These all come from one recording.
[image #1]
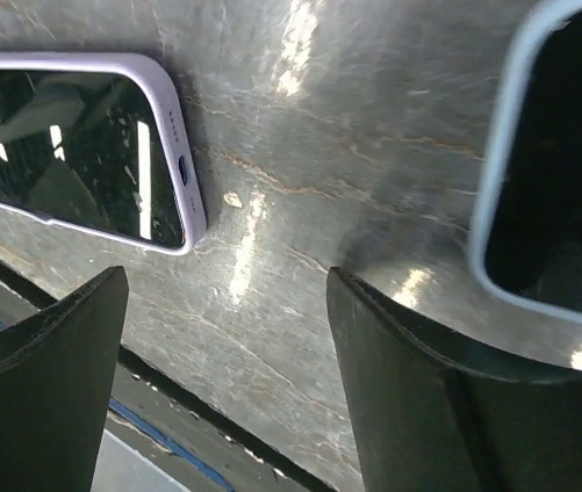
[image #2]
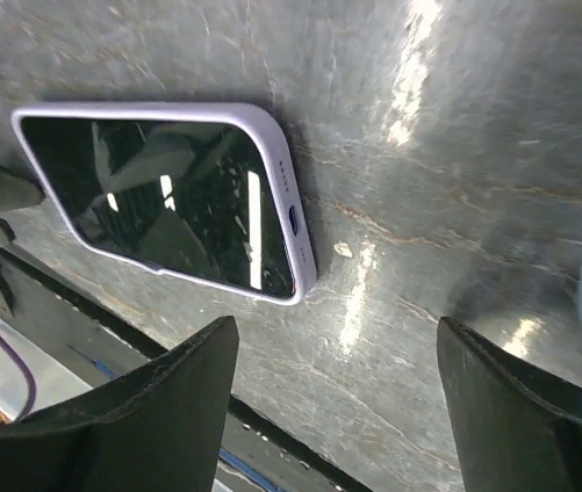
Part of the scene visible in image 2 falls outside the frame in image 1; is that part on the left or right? Left
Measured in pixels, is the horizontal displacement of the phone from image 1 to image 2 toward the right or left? Right
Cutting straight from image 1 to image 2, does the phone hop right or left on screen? Right
